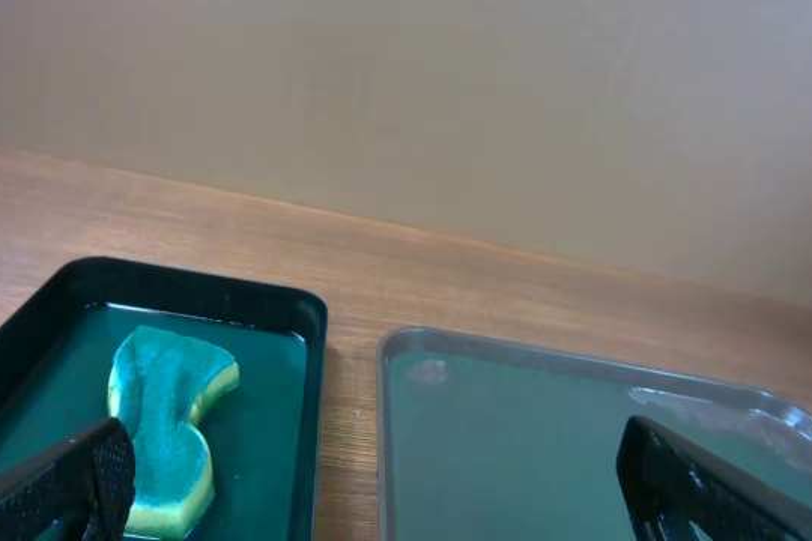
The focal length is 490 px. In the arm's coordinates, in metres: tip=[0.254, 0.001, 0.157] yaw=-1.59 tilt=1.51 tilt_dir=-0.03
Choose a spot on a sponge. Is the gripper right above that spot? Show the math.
Sponge: at (173, 374)
Going straight down, the gripper lands: below the picture
Error right in the picture ≈ -0.088 m
Error up in the picture ≈ 0.148 m
Picture right, in the arm's axes = (cos(yaw), sin(yaw)) = (cos(-1.59), sin(-1.59)) = (-0.019, -1.000)
Picture up, in the arm's axes = (-sin(yaw), cos(yaw)) = (1.000, -0.019)
Move = error right × picture right + error up × picture up = -0.088 × (-0.019, -1.000) + 0.148 × (1.000, -0.019) = (0.150, 0.085) m
Target = tip + move = (0.254, 0.001) + (0.150, 0.085) = (0.404, 0.086) m
Distance to move = √(0.150² + 0.085²) = 0.172 m
Lined up (within 0.02 m)? 0.172 ≥ 0.02, so no
